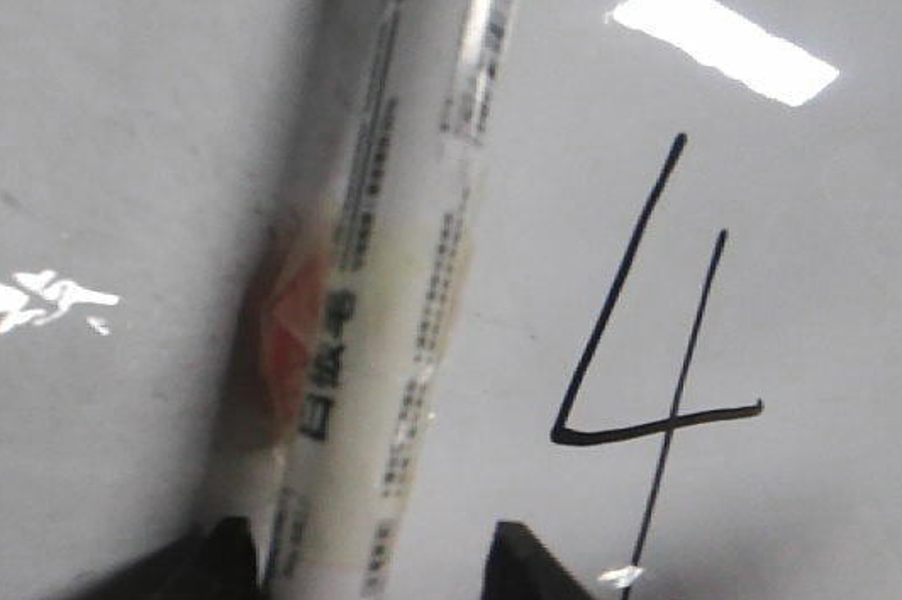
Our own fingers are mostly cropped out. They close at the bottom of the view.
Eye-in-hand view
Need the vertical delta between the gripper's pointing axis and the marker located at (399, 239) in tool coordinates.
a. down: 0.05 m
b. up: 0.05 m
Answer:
b
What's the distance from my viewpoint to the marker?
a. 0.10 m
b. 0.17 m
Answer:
a
